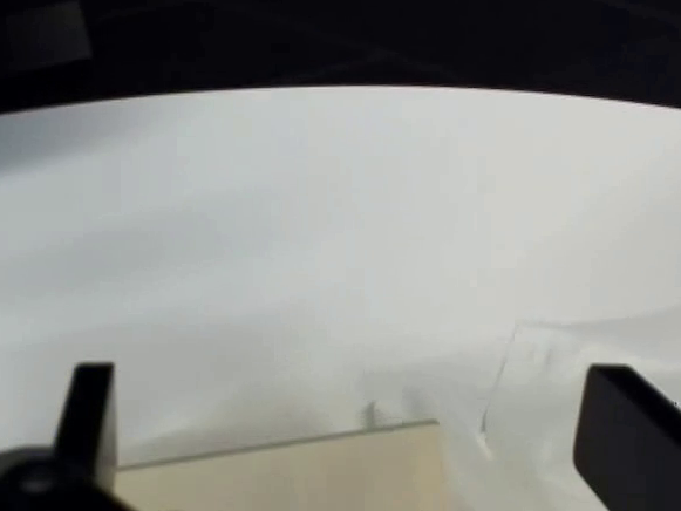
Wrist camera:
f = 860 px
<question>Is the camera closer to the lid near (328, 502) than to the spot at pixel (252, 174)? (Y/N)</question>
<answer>Y</answer>
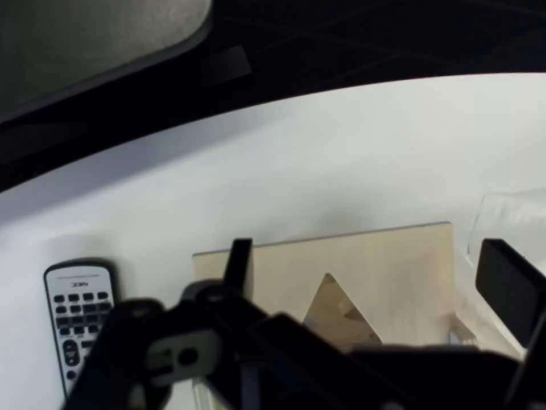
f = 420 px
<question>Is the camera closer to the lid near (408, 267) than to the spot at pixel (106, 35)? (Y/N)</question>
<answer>N</answer>
